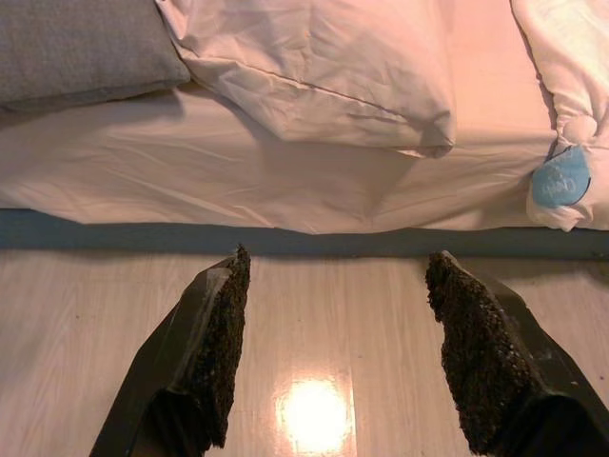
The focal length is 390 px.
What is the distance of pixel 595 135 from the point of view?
44.0cm

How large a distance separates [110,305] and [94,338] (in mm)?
62

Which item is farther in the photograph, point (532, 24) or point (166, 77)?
point (532, 24)

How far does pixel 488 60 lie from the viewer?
0.497 m

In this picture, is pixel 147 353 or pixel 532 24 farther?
pixel 532 24

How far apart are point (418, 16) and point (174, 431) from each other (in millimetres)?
399

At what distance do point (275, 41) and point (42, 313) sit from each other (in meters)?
0.642

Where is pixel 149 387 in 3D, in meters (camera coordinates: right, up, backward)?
(-0.025, -0.027, -0.064)

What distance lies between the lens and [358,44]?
14.02 inches

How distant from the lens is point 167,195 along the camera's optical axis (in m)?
0.521

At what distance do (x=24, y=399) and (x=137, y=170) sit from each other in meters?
0.458

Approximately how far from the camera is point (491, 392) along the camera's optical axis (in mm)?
75

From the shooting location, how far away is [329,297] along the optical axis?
0.757 meters

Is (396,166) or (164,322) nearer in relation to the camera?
(164,322)

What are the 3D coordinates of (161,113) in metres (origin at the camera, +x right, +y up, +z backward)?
(-0.150, 0.118, -0.414)

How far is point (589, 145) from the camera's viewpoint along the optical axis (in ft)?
1.436

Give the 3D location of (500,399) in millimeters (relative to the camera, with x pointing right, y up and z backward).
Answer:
(38, -33, -71)

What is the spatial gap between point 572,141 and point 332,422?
0.552 meters

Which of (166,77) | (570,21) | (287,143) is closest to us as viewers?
(166,77)

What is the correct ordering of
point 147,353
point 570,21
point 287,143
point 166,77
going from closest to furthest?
point 147,353 → point 166,77 → point 287,143 → point 570,21

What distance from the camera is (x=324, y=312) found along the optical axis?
74.3cm

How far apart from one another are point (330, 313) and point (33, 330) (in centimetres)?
53.2

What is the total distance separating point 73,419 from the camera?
2.035 ft
